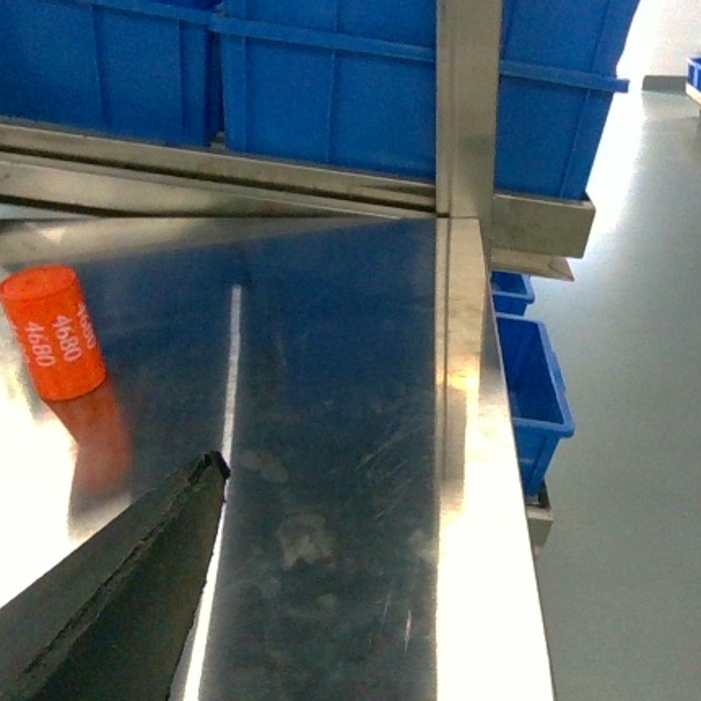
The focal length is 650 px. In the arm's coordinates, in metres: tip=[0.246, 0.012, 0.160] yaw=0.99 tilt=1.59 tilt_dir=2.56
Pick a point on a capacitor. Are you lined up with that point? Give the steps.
Capacitor: at (52, 332)
Where the gripper would land if lowered vertically: below the picture
Gap right in the picture ≈ -0.256 m
Gap up in the picture ≈ 0.294 m
Picture right, in the arm's axes = (cos(yaw), sin(yaw)) = (cos(0.99), sin(0.99)) = (0.549, 0.836)
Picture up, in the arm's axes = (-sin(yaw), cos(yaw)) = (-0.836, 0.549)
Move = gap right × picture right + gap up × picture up = -0.256 × (0.549, 0.836) + 0.294 × (-0.836, 0.549) = (-0.386, -0.053) m
New position = tip + move = (0.246, 0.012) + (-0.386, -0.053) = (-0.140, -0.041) m
Distance to move = √((-0.386)² + (-0.053)²) = 0.390 m
Lined up (within 0.02 m)? 0.390 ≥ 0.02, so no
